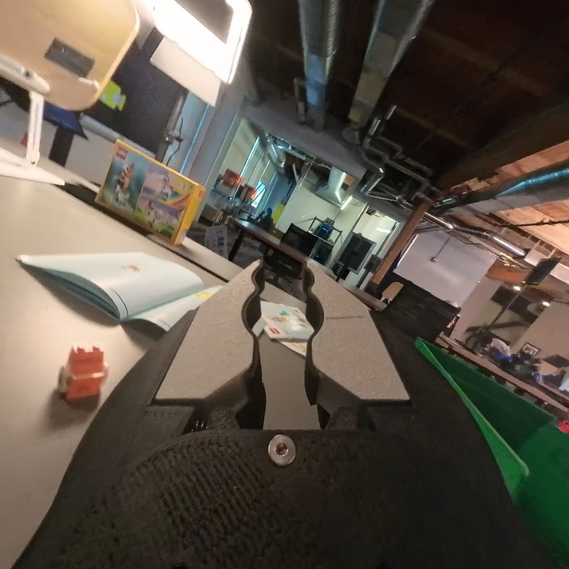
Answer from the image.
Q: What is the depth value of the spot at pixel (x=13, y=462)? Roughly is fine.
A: about 11cm
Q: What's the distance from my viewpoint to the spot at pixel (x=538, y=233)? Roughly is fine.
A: about 450cm
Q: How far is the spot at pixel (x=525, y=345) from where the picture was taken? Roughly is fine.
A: about 462cm
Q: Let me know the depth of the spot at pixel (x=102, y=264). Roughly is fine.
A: about 29cm
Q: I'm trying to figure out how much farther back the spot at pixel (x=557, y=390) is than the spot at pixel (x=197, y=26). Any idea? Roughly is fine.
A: about 354cm
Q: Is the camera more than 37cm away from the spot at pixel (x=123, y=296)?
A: no
